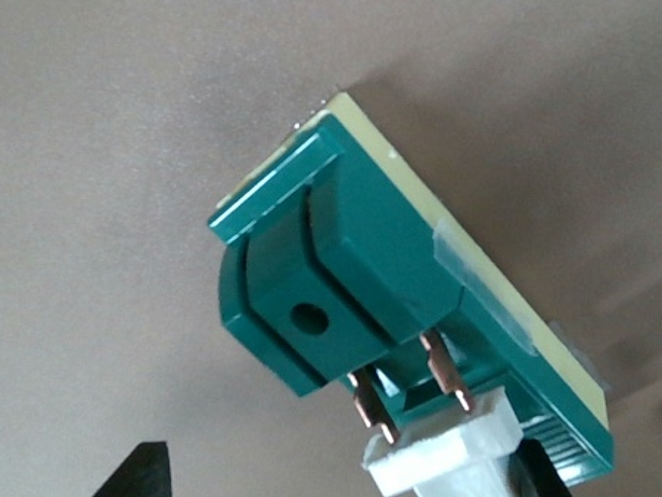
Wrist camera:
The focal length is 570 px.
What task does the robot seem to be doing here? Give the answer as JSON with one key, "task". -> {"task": "reaching for or operating the white part of a green device with copper prongs"}
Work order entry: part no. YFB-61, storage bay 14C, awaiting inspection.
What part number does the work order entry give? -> The part number given is YFB-61.
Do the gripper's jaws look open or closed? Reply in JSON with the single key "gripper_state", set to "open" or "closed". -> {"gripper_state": "open"}
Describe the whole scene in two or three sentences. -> A green plastic device with a cream-coloured backing sits at an angle against a plain brownish-grey surface. Two copper-coloured metal prongs stick out of it near a white piece, and there are strips of clear tape along its side. Dark gripper tips show at the bottom of the view.
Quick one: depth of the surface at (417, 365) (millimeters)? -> 141
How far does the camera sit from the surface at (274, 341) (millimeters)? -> 129
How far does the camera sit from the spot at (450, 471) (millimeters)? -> 134
